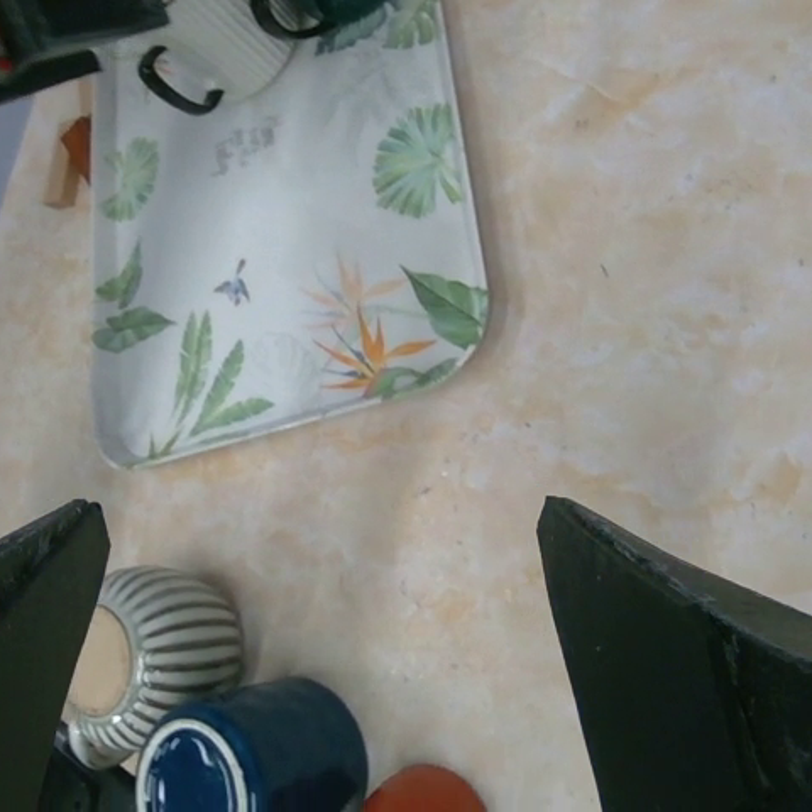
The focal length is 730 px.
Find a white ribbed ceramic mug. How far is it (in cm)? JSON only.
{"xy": [163, 647], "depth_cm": 38.6}
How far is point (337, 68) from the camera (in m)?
0.476
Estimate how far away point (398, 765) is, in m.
0.371
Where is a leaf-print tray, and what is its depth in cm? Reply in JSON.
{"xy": [293, 291], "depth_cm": 46.2}
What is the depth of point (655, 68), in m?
0.365
